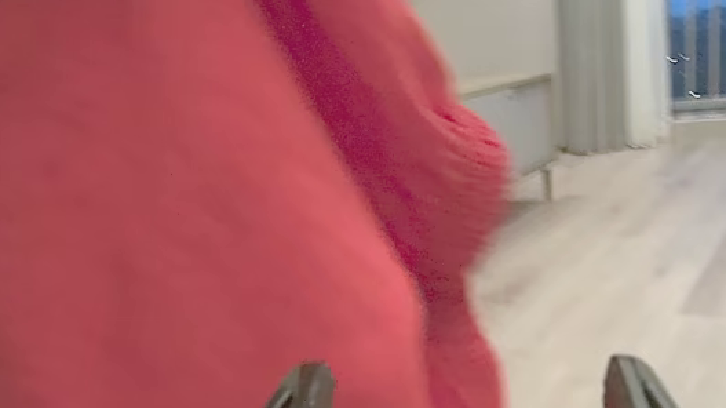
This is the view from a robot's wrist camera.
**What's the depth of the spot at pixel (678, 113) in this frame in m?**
roughly 3.64 m

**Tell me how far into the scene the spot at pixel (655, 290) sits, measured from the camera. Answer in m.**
roughly 1.67 m

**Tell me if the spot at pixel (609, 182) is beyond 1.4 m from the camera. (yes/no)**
yes

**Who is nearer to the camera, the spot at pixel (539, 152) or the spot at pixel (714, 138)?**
the spot at pixel (539, 152)

